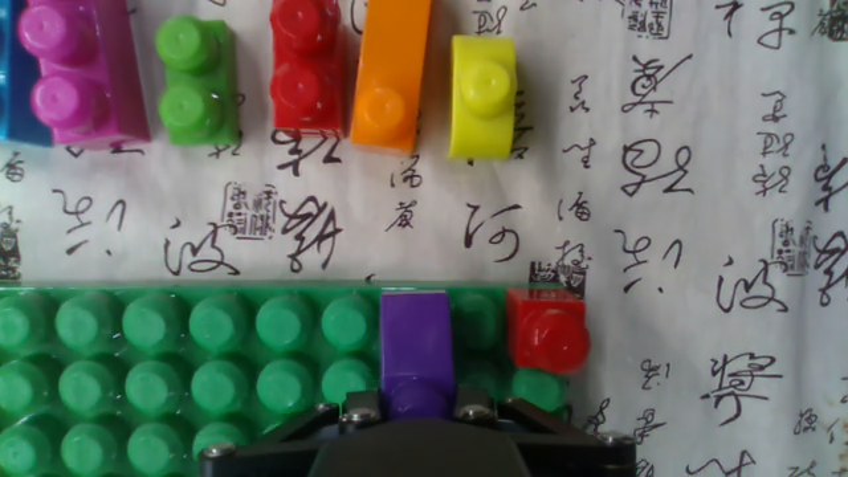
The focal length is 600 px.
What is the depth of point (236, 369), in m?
0.29
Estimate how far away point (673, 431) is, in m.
0.34
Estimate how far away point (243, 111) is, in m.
0.32
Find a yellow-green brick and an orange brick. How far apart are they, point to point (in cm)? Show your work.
Yellow-green brick: at (484, 53), depth ~ 29.0 cm
Orange brick: at (392, 52), depth ~ 28.8 cm
Difference in the image plane ~ 4.4 cm
Depth difference = 29.0 - 28.8 = 0.2 cm
Straight-line distance = sqrt(difference in the image plane**2 + depth difference**2) = sqrt(4.4**2 + 0.2**2) = 4.4 cm
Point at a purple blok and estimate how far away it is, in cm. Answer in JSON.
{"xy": [74, 32], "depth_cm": 26.6}
